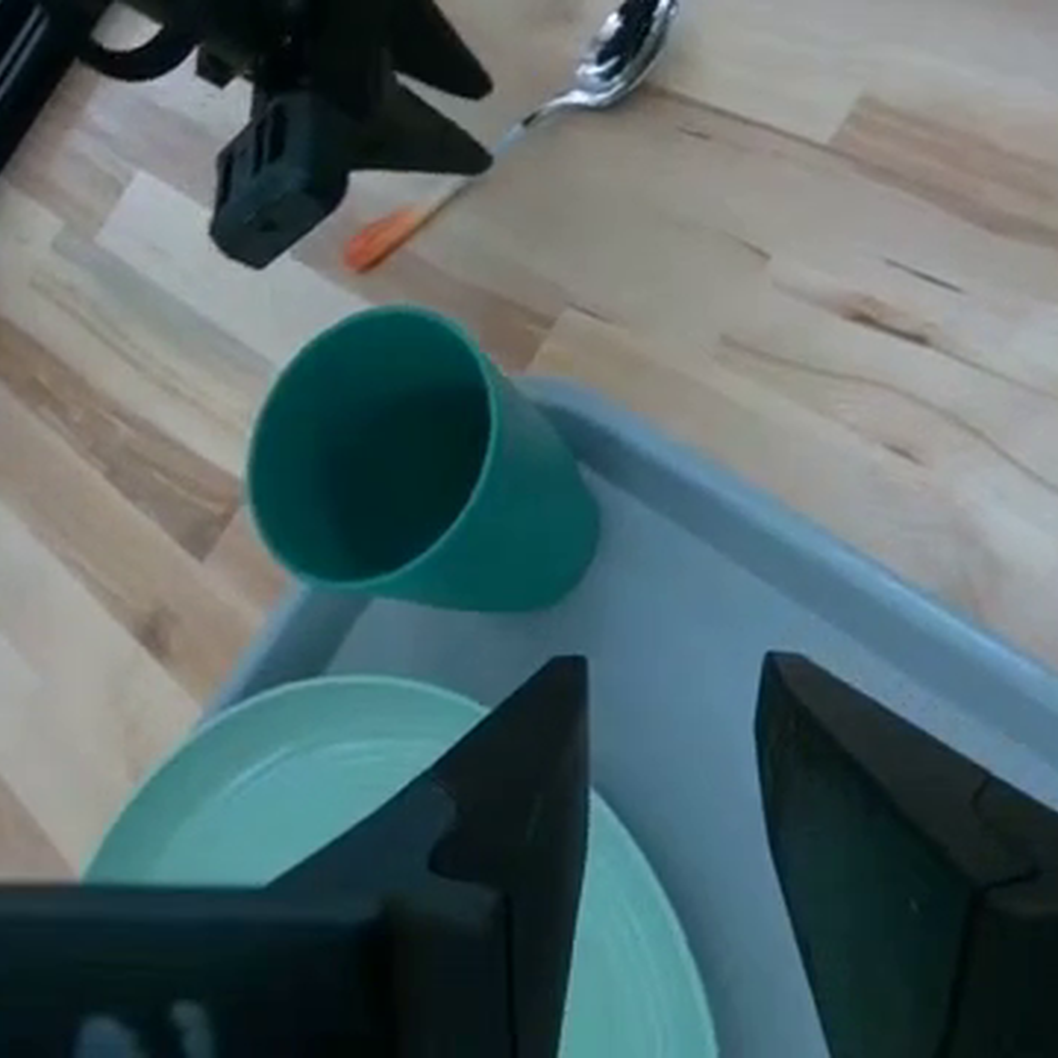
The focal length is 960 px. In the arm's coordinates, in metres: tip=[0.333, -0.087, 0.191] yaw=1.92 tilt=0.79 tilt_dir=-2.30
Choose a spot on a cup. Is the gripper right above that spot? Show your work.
Cup: pixel (418, 498)
Spot straight below the gripper: (912, 793)
Error right in the image ~ -0.139 m
Error up in the image ~ 0.094 m
Image right, in the arm's axes = (cos(yaw), sin(yaw)) = (cos(1.92), sin(1.92)) = (-0.342, 0.940)
Image up, in the arm's axes = (-sin(yaw), cos(yaw)) = (-0.940, -0.342)
Move = error right * image right + error up * image up = -0.139 * (-0.342, 0.940) + 0.094 * (-0.940, -0.342) = (-0.041, -0.163) m
Goal = tip + move = (0.333, -0.087) + (-0.041, -0.163) = (0.292, -0.250) m
Distance to move = sqrt((-0.041)**2 + (-0.163)**2) = 0.168 m
Lined up (within 0.02 m)? 0.168 >= 0.02, so no
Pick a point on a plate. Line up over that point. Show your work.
Plate: pixel (301, 759)
Spot straight below the gripper: (912, 793)
Error right in the image ~ -0.211 m
Error up in the image ~ 0.015 m
Image right, in the arm's axes = (cos(yaw), sin(yaw)) = (cos(1.92), sin(1.92)) = (-0.342, 0.940)
Image up, in the arm's axes = (-sin(yaw), cos(yaw)) = (-0.940, -0.342)
Move = error right * image right + error up * image up = -0.211 * (-0.342, 0.940) + 0.015 * (-0.940, -0.342) = (0.058, -0.203) m
Goal = tip + move = (0.333, -0.087) + (0.058, -0.203) = (0.391, -0.290) m
Distance to move = sqrt(0.058**2 + (-0.203)**2) = 0.211 m
Lined up before the move (within 0.02 m)? 0.211 >= 0.02, so no
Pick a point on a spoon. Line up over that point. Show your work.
Spoon: pixel (627, 42)
Spot straight below the gripper: (912, 793)
Error right in the image ~ -0.077 m
Error up in the image ~ 0.290 m
Image right, in the arm's axes = (cos(yaw), sin(yaw)) = (cos(1.92), sin(1.92)) = (-0.342, 0.940)
Image up, in the arm's axes = (-sin(yaw), cos(yaw)) = (-0.940, -0.342)
Move = error right * image right + error up * image up = -0.077 * (-0.342, 0.940) + 0.290 * (-0.940, -0.342) = (-0.246, -0.172) m
Goal = tip + move = (0.333, -0.087) + (-0.246, -0.172) = (0.087, -0.259) m
Distance to move = sqrt((-0.246)**2 + (-0.172)**2) = 0.300 m
Lined up before the move (within 0.02 m)? 0.300 >= 0.02, so no
